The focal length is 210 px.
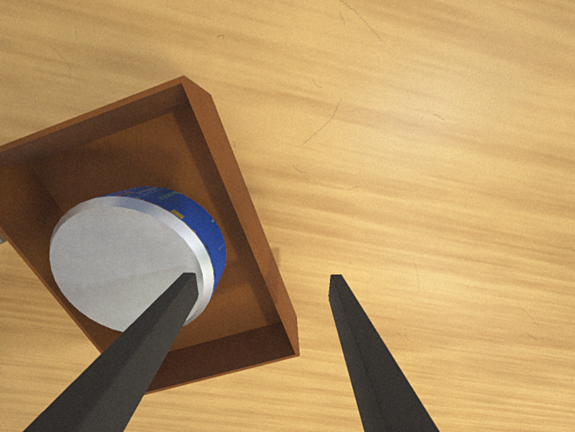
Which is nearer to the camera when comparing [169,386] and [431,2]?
[431,2]

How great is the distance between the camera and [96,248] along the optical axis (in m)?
0.103

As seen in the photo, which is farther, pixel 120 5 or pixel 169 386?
pixel 169 386

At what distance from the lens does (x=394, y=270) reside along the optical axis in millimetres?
154

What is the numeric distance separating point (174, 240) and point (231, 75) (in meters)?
0.093

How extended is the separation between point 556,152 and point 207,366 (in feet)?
0.880

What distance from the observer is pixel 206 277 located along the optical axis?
0.363ft

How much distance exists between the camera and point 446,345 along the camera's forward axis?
7.04 inches

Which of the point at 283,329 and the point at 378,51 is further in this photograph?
the point at 283,329

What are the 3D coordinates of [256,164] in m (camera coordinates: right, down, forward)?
(-0.019, -0.032, 0.128)

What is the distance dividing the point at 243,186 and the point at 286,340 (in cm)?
11.1

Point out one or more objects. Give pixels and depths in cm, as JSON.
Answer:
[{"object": "tray", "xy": [175, 161], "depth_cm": 12.4}, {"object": "can", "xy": [134, 253], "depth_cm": 10.4}]

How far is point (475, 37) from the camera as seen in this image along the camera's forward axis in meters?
0.110

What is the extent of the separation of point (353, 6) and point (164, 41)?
98 mm

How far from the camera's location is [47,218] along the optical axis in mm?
124

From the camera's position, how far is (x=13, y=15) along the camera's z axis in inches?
4.08

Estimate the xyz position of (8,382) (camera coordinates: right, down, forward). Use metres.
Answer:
(-0.247, 0.147, 0.184)

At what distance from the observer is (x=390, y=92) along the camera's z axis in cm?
11.7
